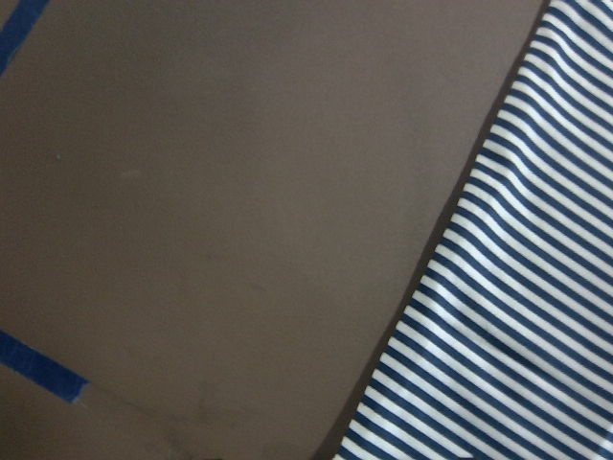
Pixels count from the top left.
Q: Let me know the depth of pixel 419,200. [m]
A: It's about 0.171 metres away.
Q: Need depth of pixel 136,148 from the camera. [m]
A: I'd estimate 0.170 metres.
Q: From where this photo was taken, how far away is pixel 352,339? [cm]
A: Approximately 16.7 centimetres.
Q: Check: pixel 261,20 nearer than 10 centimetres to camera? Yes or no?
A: no
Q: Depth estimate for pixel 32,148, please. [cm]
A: 17.0 centimetres from the camera.
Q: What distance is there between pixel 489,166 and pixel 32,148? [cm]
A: About 17.6 centimetres apart.
